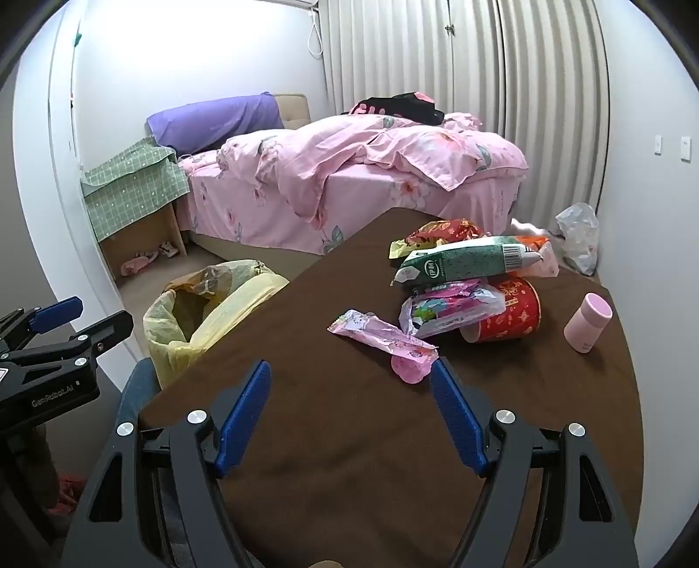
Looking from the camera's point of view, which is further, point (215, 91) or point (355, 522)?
point (215, 91)

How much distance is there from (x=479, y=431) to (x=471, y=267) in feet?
0.755

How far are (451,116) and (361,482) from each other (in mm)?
2004

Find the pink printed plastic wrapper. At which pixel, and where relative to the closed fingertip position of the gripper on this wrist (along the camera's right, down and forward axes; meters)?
[380,334], offset (0.029, 0.003, 0.134)

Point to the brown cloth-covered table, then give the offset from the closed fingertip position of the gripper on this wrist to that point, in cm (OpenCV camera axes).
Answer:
[332, 459], offset (-1.5, 9.3, 5.4)

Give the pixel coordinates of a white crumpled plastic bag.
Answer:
(577, 234)

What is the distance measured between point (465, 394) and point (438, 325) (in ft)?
0.618

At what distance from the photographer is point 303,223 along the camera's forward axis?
85.0 centimetres

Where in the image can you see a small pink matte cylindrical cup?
(588, 323)

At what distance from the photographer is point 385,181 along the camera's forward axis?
608 millimetres

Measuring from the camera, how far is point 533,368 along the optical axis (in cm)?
25.0

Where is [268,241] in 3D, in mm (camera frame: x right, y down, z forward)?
(-329, -212, 1036)

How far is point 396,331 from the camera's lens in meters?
0.260

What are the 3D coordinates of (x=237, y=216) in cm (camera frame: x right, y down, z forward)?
(-51.0, -35.4, 112.0)

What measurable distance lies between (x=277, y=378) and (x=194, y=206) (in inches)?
61.43

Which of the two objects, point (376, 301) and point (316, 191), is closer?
point (376, 301)

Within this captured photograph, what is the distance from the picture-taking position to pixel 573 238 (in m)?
1.265

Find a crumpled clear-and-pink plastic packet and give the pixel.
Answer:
(450, 306)

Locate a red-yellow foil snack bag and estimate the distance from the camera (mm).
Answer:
(441, 232), 347 mm

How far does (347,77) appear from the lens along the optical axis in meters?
2.100

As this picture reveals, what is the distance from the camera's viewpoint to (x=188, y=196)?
1369 millimetres

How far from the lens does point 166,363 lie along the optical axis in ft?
0.910

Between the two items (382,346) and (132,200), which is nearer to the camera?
(382,346)
